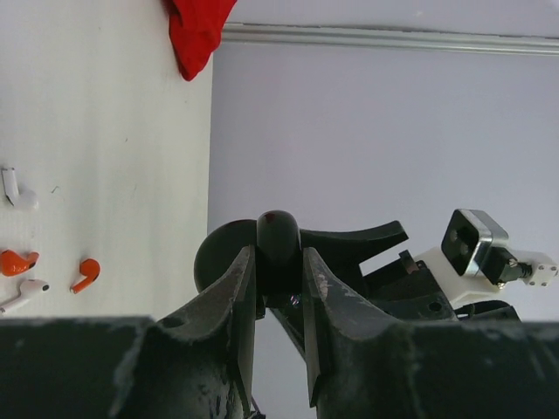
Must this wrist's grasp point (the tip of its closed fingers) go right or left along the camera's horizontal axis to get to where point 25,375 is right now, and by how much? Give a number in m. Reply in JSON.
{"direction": "left", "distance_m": 0.021}

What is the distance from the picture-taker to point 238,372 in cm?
7.6

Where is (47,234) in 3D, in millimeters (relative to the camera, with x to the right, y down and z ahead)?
(-176, 19, 250)

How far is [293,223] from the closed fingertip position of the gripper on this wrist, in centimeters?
1.5

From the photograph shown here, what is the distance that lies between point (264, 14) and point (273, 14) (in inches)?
0.86

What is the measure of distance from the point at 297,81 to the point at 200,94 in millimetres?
258

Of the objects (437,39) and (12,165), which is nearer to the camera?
(12,165)

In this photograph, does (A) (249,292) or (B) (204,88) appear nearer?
(A) (249,292)

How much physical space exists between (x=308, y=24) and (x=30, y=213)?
2.419 ft

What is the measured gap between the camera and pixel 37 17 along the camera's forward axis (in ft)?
0.759

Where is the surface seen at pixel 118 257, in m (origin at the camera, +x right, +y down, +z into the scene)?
(-0.176, 0.052, 0.359)

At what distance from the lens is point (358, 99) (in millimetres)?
805

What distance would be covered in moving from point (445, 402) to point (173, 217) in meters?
0.536

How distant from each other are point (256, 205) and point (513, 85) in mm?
674

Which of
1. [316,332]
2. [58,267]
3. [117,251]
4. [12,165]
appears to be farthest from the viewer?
[117,251]

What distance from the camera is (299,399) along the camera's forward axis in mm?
835

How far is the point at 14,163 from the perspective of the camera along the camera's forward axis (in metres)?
0.216

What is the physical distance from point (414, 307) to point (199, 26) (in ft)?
1.516

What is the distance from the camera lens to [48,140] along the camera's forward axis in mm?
246

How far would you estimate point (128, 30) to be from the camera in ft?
1.177

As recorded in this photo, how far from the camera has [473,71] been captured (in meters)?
0.798

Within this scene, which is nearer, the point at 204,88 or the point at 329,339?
the point at 329,339

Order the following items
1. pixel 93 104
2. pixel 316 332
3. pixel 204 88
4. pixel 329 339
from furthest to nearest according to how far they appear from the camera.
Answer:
pixel 204 88 → pixel 93 104 → pixel 316 332 → pixel 329 339

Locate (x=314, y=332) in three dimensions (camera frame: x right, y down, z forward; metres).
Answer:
(0.009, 0.035, 0.097)

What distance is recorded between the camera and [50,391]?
29 millimetres

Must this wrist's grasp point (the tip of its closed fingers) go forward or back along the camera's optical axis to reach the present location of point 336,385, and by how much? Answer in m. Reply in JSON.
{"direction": "back", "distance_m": 0.084}

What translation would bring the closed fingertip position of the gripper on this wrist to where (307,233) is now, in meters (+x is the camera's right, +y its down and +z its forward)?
(0.021, 0.001, 0.134)
